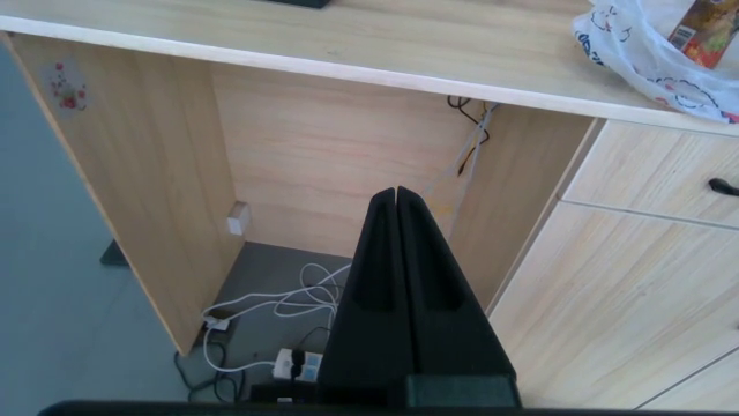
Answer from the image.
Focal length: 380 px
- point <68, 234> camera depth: 139 centimetres.
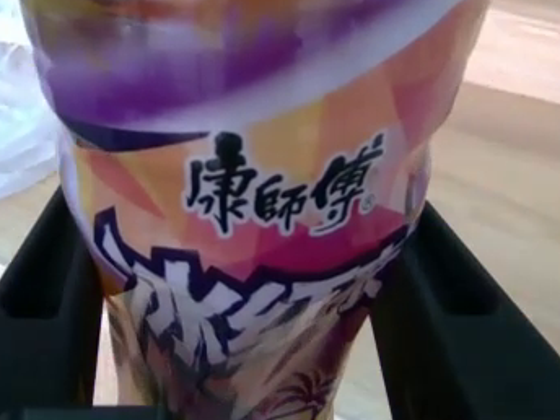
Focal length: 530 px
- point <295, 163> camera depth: 7 centimetres.
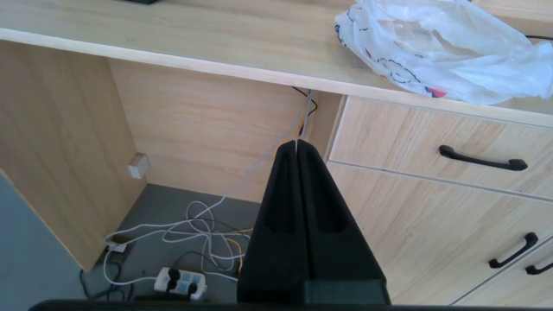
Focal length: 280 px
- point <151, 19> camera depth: 48 centimetres.
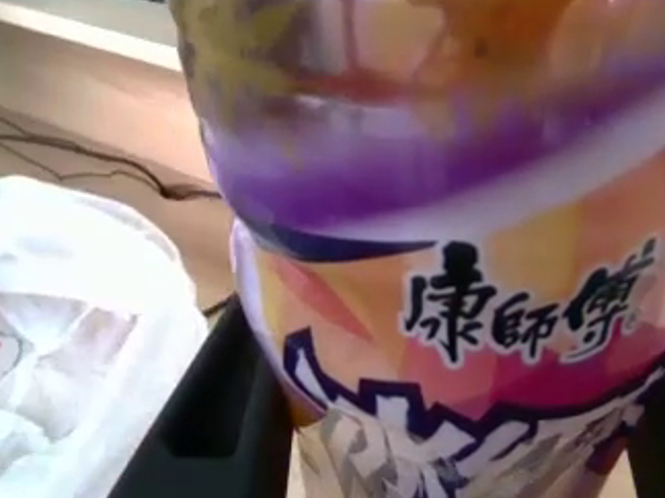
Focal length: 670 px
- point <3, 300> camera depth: 50 centimetres.
